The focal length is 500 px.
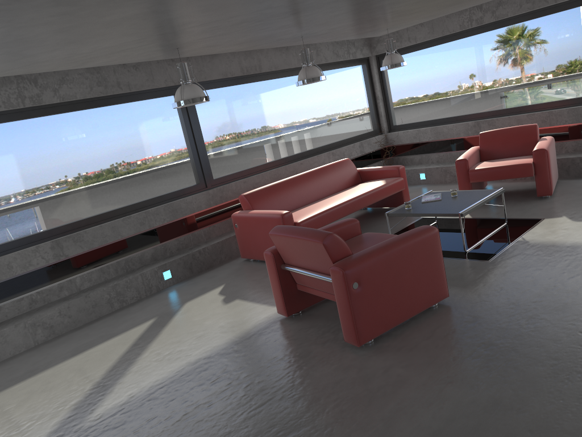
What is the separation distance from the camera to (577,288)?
396 centimetres

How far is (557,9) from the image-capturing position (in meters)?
7.30

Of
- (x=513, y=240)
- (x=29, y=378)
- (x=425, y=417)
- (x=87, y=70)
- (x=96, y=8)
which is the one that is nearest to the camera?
(x=425, y=417)

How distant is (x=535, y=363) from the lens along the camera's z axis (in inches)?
123

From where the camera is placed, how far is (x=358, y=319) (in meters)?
3.68

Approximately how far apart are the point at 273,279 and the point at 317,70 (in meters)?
2.94

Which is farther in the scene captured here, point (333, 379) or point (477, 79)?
point (477, 79)

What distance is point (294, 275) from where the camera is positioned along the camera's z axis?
4475mm

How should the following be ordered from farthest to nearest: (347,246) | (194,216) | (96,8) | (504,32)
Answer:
1. (504,32)
2. (194,216)
3. (347,246)
4. (96,8)

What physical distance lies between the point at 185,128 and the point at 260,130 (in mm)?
1384

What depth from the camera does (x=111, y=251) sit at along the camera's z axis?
20.4 ft

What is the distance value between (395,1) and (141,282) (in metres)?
4.27

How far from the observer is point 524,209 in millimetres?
6341

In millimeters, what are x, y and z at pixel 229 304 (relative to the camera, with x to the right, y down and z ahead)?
(-649, 900, 5303)

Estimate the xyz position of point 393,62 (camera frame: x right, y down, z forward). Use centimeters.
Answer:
(149, -225, 731)

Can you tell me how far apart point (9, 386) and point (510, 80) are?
7.96m

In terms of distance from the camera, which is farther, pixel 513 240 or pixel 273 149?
pixel 273 149

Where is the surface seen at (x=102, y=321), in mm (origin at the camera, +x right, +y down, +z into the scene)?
(-2104, 1152, 5627)

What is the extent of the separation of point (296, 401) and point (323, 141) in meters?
6.24

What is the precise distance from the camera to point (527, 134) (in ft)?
23.6

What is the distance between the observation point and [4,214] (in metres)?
5.54

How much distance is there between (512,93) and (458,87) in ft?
3.06

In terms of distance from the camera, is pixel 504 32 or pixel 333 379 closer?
pixel 333 379
